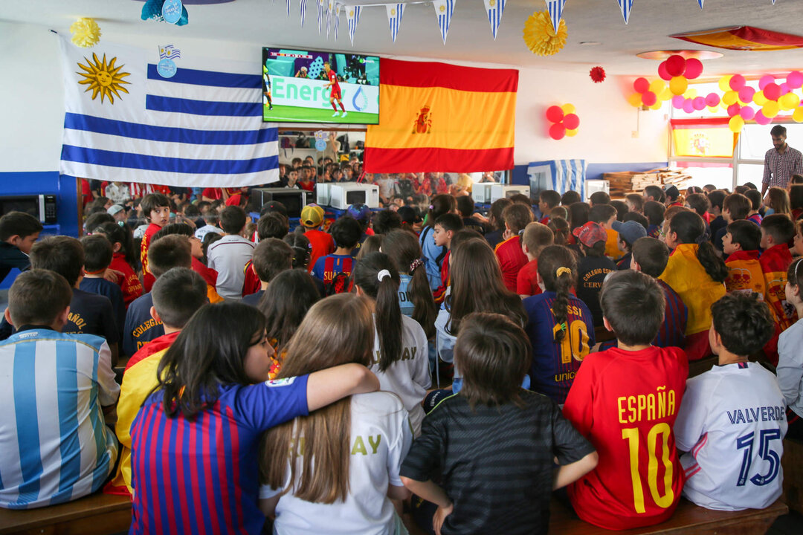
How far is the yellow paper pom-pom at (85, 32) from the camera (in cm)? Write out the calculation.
Edges: (70, 31), (100, 31)
Actual span ≈ 29.0 cm
Span in pixels = 100 − 70 = 30 px
Focal length ≈ 600 px
Depth = focal length × actual span / span in pixels = 600 × 29.0 / 30 = 580.0 cm
